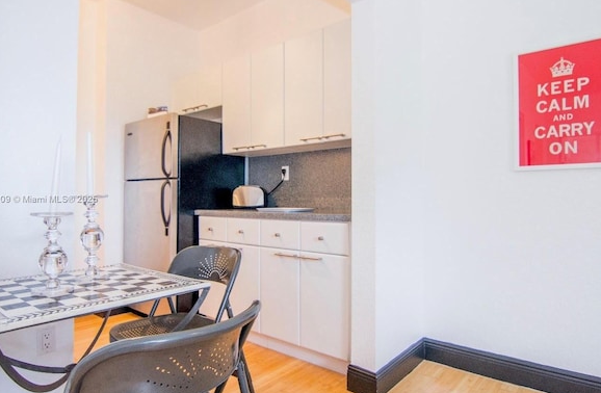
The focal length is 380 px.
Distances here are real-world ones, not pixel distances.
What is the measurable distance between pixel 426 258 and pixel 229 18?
9.55ft

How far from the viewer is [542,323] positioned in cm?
207

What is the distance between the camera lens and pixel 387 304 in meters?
2.08

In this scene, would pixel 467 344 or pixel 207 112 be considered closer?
pixel 467 344

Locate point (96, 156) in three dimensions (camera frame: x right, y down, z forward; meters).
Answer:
(-1.85, -0.36, 3.44)

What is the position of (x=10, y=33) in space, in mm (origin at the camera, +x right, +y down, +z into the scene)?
(-1171, -657, 1534)

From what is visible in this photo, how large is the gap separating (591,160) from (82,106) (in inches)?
149

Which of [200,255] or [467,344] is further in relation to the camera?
[467,344]

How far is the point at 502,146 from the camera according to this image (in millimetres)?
2213

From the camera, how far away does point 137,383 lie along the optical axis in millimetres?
780

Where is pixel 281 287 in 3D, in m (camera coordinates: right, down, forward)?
(-0.12, 0.58, 2.43)

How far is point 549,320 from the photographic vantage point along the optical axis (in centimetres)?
205

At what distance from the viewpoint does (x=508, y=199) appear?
218 cm

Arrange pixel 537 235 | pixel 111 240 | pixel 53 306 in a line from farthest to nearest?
1. pixel 111 240
2. pixel 537 235
3. pixel 53 306

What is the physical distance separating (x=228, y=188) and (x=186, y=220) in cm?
51

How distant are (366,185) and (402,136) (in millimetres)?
446

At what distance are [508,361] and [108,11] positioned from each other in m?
4.04

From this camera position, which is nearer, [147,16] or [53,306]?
[53,306]

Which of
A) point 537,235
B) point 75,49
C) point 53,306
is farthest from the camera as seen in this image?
point 537,235

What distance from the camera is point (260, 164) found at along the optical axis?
342cm

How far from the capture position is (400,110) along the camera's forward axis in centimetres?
223

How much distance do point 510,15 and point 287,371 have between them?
241 cm

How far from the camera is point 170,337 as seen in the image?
74 centimetres
